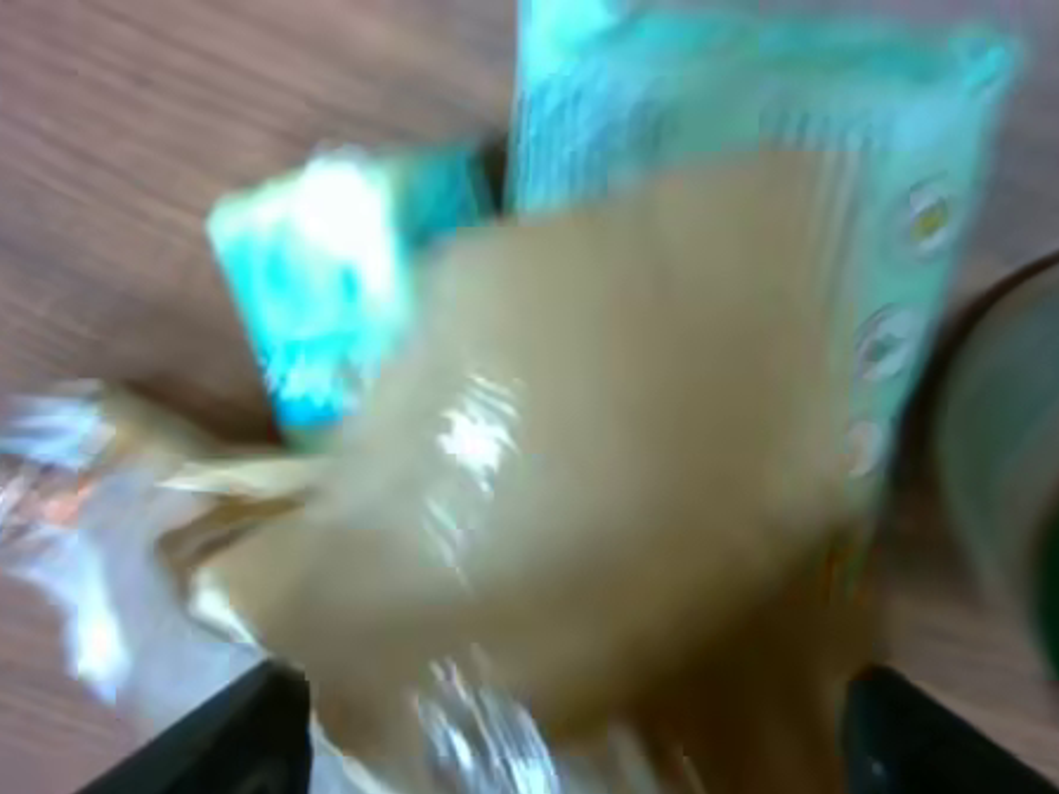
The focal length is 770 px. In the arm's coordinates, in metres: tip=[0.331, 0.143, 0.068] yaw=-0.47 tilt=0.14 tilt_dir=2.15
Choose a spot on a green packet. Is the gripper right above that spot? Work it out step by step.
Green packet: pixel (320, 235)
Spot straight below the gripper: (614, 625)
Offset right in the image: about -0.049 m
Offset up in the image: about 0.052 m
Image right, in the arm's axes = (cos(yaw), sin(yaw)) = (cos(-0.47), sin(-0.47)) = (0.892, -0.453)
Image up, in the arm's axes = (-sin(yaw), cos(yaw)) = (0.453, 0.892)
Move = offset right * image right + offset up * image up = -0.049 * (0.892, -0.453) + 0.052 * (0.453, 0.892) = (-0.020, 0.069) m
Target = tip + move = (0.331, 0.143) + (-0.020, 0.069) = (0.311, 0.212) m
Distance to move = sqrt((-0.020)^2 + 0.069^2) = 0.072 m
Lined up (within 0.02 m)? 0.072 >= 0.02, so no
